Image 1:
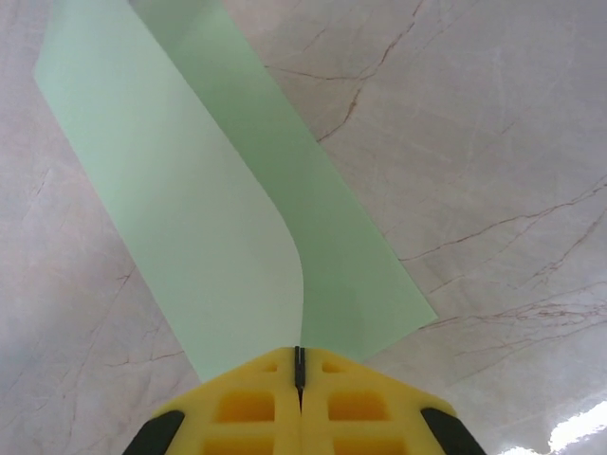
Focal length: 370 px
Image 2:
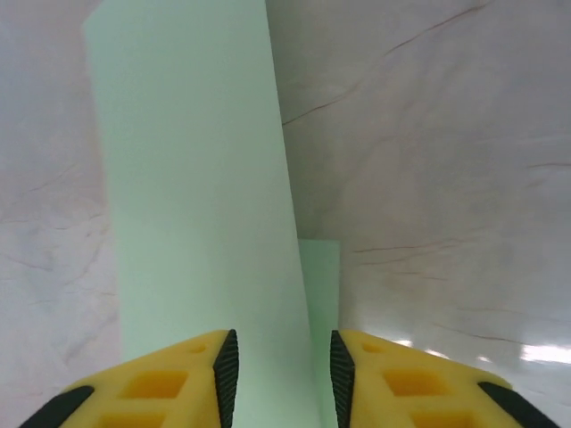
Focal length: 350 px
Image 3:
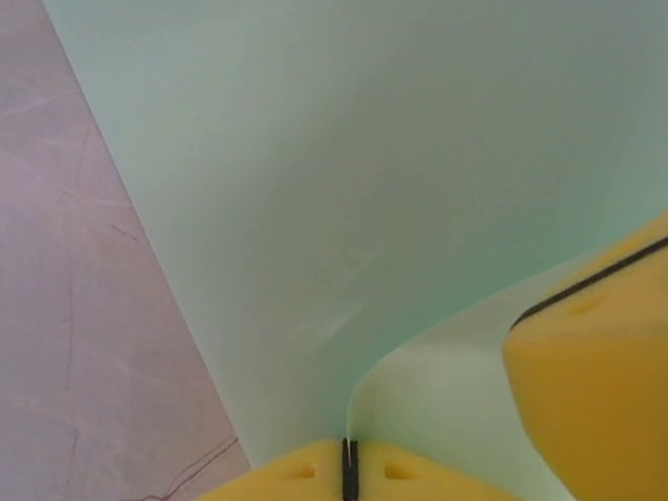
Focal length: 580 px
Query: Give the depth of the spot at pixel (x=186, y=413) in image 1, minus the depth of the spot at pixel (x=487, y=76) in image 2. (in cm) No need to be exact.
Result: -3
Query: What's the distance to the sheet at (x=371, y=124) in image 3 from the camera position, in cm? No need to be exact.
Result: 9
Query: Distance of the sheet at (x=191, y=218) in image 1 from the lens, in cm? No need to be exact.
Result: 16
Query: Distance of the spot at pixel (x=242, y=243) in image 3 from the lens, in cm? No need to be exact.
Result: 9
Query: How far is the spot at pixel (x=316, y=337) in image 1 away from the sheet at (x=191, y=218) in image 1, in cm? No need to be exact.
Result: 7
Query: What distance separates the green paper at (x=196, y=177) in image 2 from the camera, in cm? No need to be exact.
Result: 13
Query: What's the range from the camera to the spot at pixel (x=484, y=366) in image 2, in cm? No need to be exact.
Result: 10
